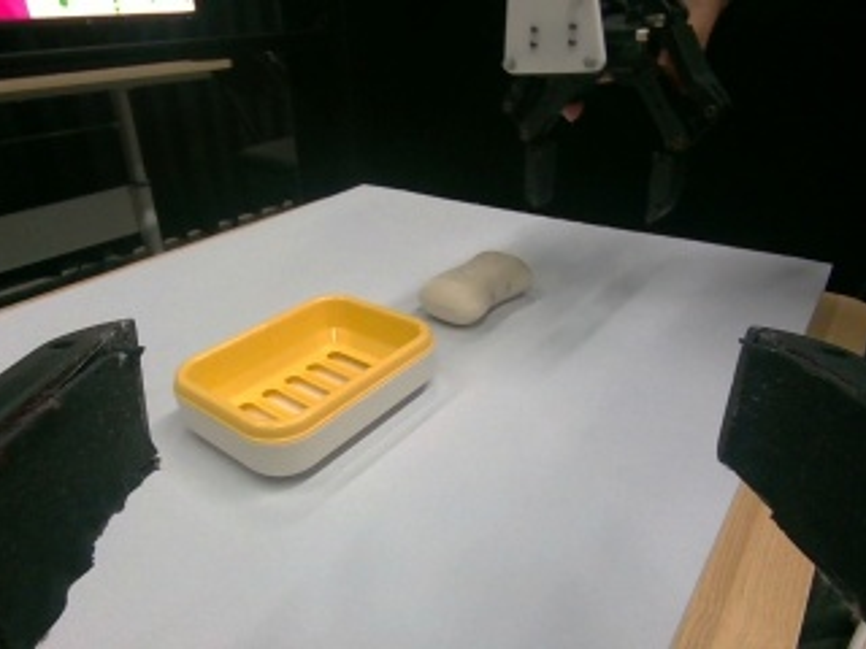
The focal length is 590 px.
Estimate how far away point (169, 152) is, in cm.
216.9
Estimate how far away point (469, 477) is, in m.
0.280
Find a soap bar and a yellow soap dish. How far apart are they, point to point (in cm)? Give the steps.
Soap bar: pixel (469, 290), depth ≈ 40.1 cm
Yellow soap dish: pixel (280, 393), depth ≈ 33.3 cm
Difference in the image plane ≈ 13.3 cm
Depth difference = 40.1 - 33.3 = 6.8 cm
Straight-line distance = sqrt(difference in the image plane^2 + depth difference^2) = sqrt(13.3^2 + 6.8^2) = 14.9 cm
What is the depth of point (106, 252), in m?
2.207
